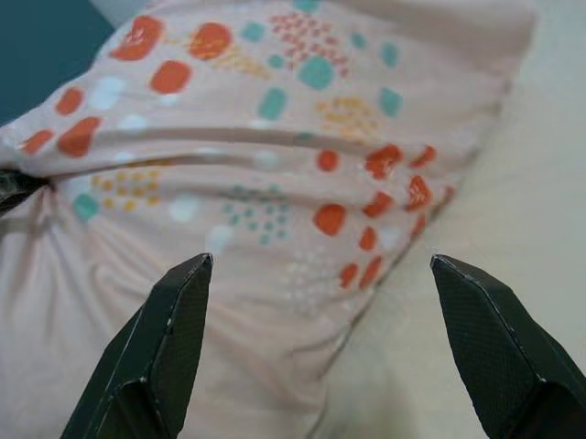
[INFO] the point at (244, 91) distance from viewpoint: 0.27 m
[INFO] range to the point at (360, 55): 0.30 m
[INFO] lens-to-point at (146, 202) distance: 0.27 m
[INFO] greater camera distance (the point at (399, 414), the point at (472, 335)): The point at (399, 414)
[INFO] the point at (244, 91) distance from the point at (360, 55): 0.10 m
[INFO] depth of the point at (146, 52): 0.28 m
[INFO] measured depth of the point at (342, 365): 0.34 m
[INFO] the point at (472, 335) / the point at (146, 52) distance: 0.29 m
